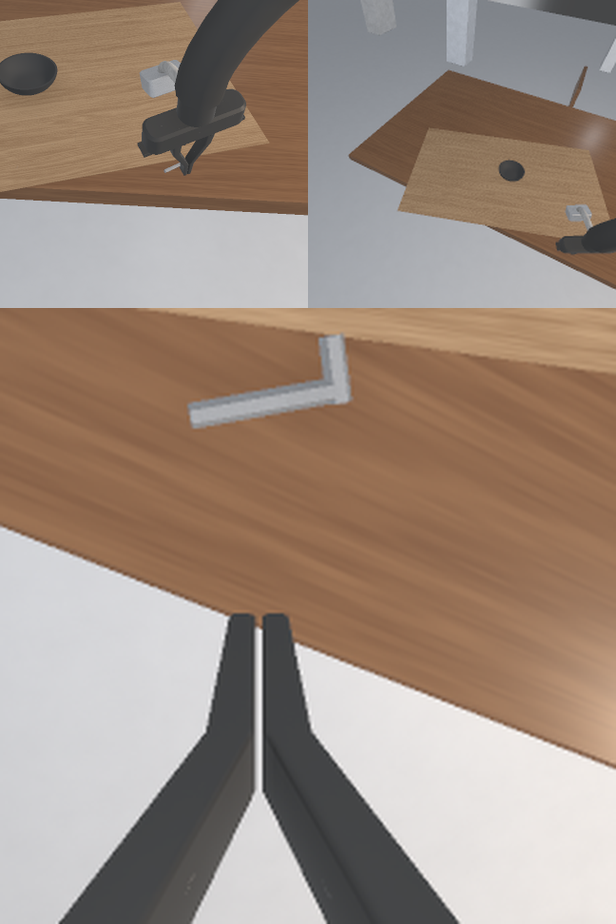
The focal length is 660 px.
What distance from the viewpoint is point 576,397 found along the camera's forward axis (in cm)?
14.2

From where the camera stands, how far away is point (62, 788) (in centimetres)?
91.6

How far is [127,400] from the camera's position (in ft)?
0.403

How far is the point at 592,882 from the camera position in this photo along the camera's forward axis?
1.174 meters

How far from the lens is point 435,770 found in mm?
1025
